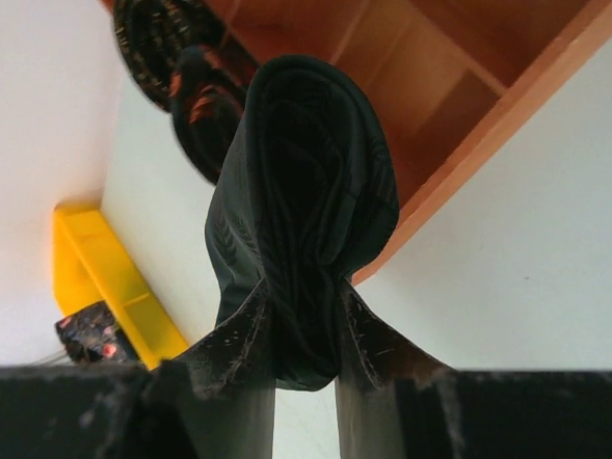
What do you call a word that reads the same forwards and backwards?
A word that reads the same in both directions is called a palindrome.
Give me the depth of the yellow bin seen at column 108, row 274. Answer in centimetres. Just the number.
61.6
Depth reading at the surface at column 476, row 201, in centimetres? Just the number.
26.2
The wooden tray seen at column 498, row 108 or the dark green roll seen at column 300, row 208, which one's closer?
dark green roll
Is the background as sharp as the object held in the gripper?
No, the background looks softer and blurrier than the held object.
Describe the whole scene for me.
A gripper at the bottom of the view is holding a bunched piece of dark fabric over a pale surface. Behind it is a reddish-brown box with divided compartments, with some dark patterned items at its left end. A yellow container with something dark and patterned by it sits off to the left.
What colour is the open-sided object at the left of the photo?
It is bright yellow.
